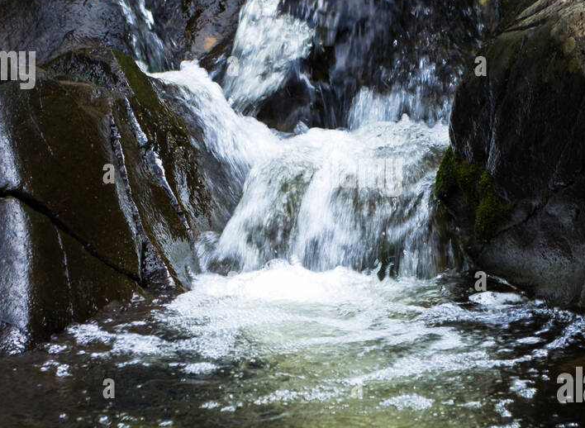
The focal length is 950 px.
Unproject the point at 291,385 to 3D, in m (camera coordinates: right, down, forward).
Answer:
(0.00, 0.87, 4.83)

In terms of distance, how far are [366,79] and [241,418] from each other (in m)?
5.19

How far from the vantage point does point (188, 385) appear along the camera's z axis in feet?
15.9

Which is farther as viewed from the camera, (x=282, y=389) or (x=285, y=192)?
(x=285, y=192)

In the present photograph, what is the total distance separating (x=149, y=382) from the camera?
491 centimetres

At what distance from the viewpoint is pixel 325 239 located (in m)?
7.09

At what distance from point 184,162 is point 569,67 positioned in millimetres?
3055

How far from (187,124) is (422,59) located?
2.54 meters

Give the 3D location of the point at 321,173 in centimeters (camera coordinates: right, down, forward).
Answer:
(23, -33, 760)

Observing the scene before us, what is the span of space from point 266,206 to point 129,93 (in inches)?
52.6

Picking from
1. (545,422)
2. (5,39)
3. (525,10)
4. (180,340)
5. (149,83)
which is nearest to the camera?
(545,422)

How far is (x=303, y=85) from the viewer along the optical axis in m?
9.08

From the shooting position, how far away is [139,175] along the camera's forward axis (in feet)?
22.1

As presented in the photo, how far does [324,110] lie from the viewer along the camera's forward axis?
9.04 meters

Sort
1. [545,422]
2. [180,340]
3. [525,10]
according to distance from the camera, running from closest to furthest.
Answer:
[545,422] < [180,340] < [525,10]

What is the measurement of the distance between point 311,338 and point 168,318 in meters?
0.93

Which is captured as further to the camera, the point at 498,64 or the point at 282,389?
the point at 498,64

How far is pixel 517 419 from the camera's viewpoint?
434cm

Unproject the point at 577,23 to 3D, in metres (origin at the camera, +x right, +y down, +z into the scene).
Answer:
(1.69, -1.13, 5.53)

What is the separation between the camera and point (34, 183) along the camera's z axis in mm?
5895

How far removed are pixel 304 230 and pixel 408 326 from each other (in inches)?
67.8

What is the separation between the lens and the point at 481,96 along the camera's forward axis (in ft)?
21.1
